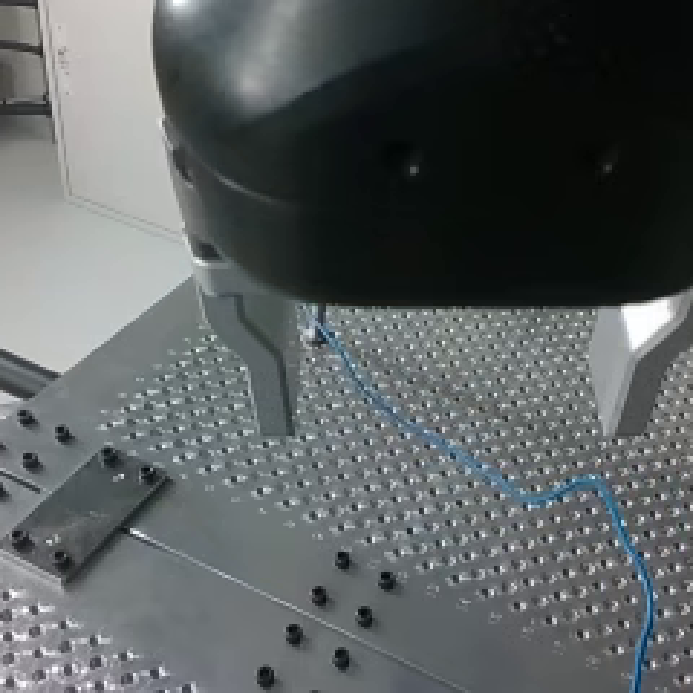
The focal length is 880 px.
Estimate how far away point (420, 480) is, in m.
0.600
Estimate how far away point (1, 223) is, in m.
1.987
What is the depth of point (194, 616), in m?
0.496
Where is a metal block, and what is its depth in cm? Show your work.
Position in the image: (59, 538)
Opposite edges: (29, 566), (136, 460)
Apparent span = √((136 − 29)² + (566 − 460)²) = 151 px
Real span ≈ 9.5 cm
Distance from the camera = focal length × real span ÷ apparent span = 880 × 9.5 ÷ 151 = 55.4 cm
